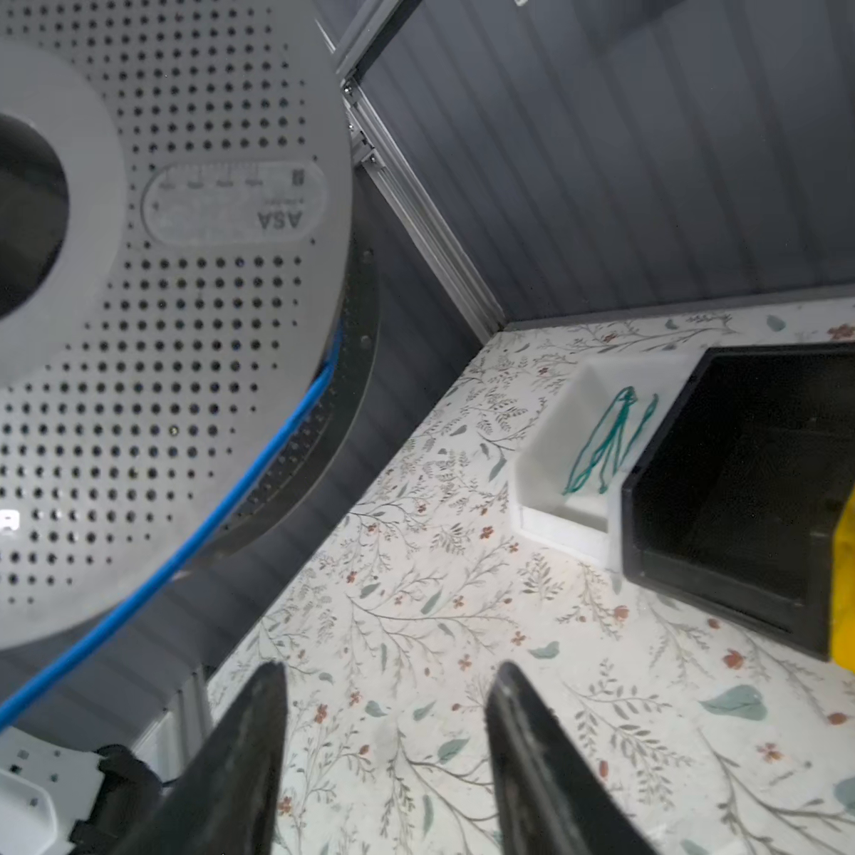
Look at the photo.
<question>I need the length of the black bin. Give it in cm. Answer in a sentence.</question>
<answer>The span of the black bin along its longest direction is 18.5 cm.</answer>
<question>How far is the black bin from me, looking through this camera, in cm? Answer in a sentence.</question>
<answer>The distance from the camera to the black bin is 37.5 cm.</answer>
